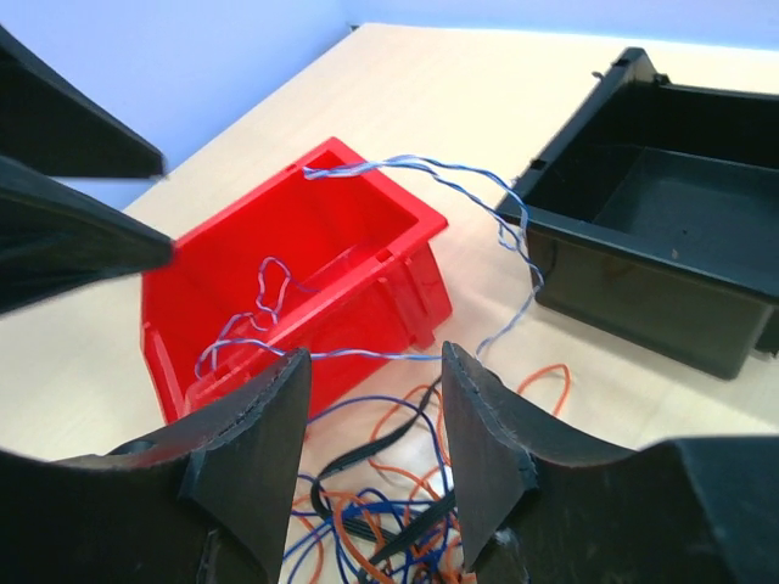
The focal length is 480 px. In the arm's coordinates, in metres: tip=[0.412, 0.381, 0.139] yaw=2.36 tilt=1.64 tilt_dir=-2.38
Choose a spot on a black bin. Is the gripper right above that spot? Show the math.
Black bin: pixel (663, 231)
Where the gripper would land: (451, 491)
Offset right in the picture ≈ 0.140 m
Offset up in the picture ≈ 0.126 m
Picture right, in the arm's axes = (cos(yaw), sin(yaw)) = (cos(2.36), sin(2.36)) = (-0.710, 0.704)
Picture up, in the arm's axes = (-sin(yaw), cos(yaw)) = (-0.704, -0.710)
Move = offset right × picture right + offset up × picture up = 0.140 × (-0.710, 0.704) + 0.126 × (-0.704, -0.710) = (-0.188, 0.009) m
Goal = tip + move = (0.412, 0.381) + (-0.188, 0.009) = (0.224, 0.390) m
Distance to move = √((-0.188)² + 0.009²) = 0.188 m
Lined up (within 0.02 m)? 0.188 ≥ 0.02, so no
